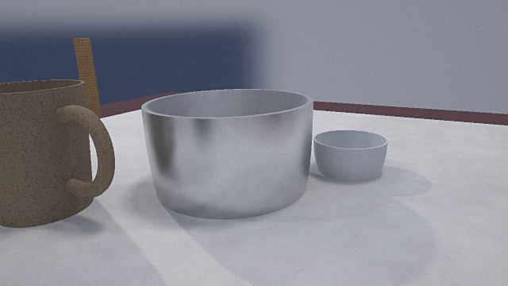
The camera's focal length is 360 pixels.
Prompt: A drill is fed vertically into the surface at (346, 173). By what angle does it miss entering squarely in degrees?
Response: 76 degrees

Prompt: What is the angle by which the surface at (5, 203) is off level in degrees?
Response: 86 degrees

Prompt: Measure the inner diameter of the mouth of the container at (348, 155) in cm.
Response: 5.8 centimeters

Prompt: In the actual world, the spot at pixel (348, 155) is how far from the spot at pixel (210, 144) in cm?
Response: 11.7 centimeters

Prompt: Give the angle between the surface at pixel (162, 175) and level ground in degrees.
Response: 86 degrees

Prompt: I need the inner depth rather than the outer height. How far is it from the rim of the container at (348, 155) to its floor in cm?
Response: 2.5 centimeters

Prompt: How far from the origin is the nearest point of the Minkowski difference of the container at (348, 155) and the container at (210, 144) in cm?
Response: 1.0 centimeters

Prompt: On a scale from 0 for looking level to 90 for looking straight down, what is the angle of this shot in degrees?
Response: 16 degrees

